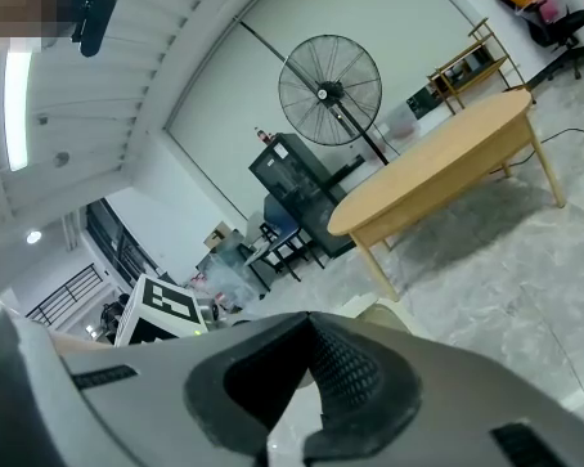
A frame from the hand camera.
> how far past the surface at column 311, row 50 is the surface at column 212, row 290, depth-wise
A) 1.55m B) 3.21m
A) 1.55m
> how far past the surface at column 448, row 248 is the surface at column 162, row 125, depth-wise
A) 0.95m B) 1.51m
B) 1.51m
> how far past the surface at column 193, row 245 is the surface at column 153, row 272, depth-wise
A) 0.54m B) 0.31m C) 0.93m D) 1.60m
D) 1.60m
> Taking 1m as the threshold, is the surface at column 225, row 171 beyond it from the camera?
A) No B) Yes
B) Yes
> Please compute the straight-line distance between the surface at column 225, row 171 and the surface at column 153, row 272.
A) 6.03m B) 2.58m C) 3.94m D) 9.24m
C) 3.94m
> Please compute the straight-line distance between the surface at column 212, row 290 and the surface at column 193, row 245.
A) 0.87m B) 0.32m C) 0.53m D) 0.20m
A) 0.87m
